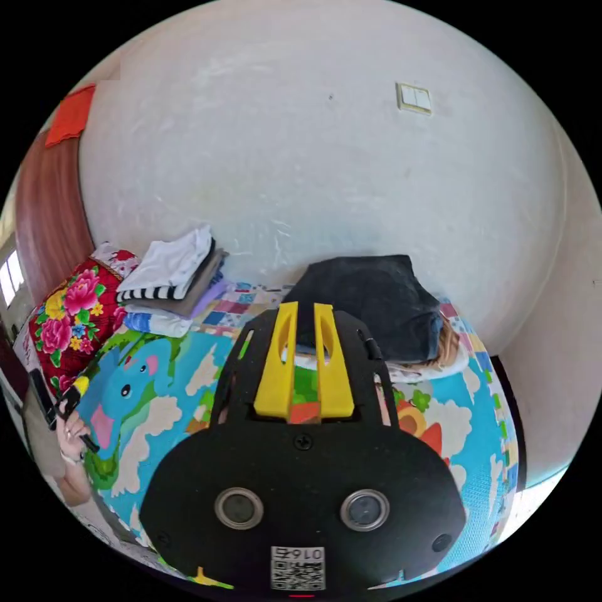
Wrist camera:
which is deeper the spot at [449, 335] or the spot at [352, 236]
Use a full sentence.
For the spot at [449, 335] versus the spot at [352, 236], the deeper object is the spot at [352, 236].
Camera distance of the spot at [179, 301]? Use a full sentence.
The camera sees the spot at [179, 301] at a depth of 0.689 m.
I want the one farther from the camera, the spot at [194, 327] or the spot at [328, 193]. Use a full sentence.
Of the spot at [194, 327] and the spot at [328, 193], the camera is farther from the spot at [194, 327].
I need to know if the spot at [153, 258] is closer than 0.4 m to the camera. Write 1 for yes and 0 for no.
0
